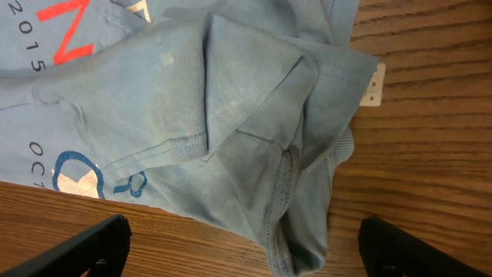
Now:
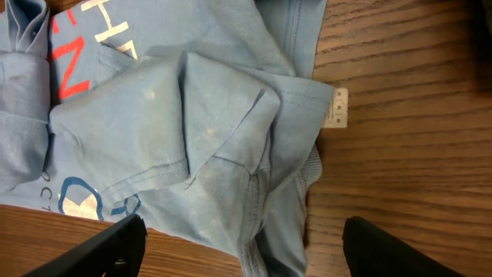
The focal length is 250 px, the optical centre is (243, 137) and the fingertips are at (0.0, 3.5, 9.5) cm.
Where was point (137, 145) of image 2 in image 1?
[148, 116]
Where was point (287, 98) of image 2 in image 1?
[324, 70]
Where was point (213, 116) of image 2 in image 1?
[239, 86]
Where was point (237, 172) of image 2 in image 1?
[264, 149]
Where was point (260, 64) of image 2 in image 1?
[298, 29]
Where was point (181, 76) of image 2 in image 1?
[205, 40]
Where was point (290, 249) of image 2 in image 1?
[312, 233]
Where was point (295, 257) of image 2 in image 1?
[317, 241]
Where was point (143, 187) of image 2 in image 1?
[152, 164]
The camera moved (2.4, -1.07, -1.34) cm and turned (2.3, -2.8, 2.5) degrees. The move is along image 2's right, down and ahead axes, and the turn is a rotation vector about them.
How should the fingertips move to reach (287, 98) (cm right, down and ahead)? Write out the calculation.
Match in image 1: (324, 70)
Lens distortion: small
Corrected for the turn = (324, 70) rotated by (-2.3, 2.8, -2.5) degrees = (334, 76)
Parallax in x = 334 - 287 = 47 px
Pixels from centre = 334 - 243 = 91 px
Depth = (focal length × move right - pixels from centre × move ahead) / parallax = (250 × 2.4 - 91 × (-1.34)) / 47 = (600 - (-121.94)) / 47 = 721.94 / 47 = 15.4 cm
Right of the camera = (x - centre x) × depth / focal length = (287 - 243) × 15.4 / 250 = 2.7 cm
Down from the camera = (y - centre y) × depth / focal length = (98 - 137) × 15.4 / 250 = -2.4 cm
From the fingertips = (right, down, depth) - fingertips = (2.7, -2.4, 15.4) - (0.0, 3.5, 9.5) = (2.7, -5.9, 5.9) cm
If I closed now, would that point be between the fingertips? no
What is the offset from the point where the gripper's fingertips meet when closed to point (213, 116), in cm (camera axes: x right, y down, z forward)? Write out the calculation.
Match in image 1: (239, 86)
Lens distortion: small
Corrected for the turn = (239, 86) rotated by (-2.3, 2.8, -2.5) degrees = (249, 96)
Parallax in x = 249 - 213 = 36 px
Pixels from centre = 249 - 243 = 6 px
Depth = (focal length × move right - pixels from centre × move ahead) / parallax = (250 × 2.4 - 6 × (-1.34)) / 36 = (600 - (-8.04)) / 36 = 608.04 / 36 = 16.9 cm
Right of the camera = (x - centre x) × depth / focal length = (213 - 243) × 16.9 / 250 = -2.0 cm
Down from the camera = (y - centre y) × depth / focal length = (116 - 137) × 16.9 / 250 = -1.4 cm
From the fingertips = (right, down, depth) - fingertips = (-2.0, -1.4, 16.9) - (0.0, 3.5, 9.5) = (-2.0, -4.9, 7.4) cm
If I closed now, would that point be between the fingertips? no
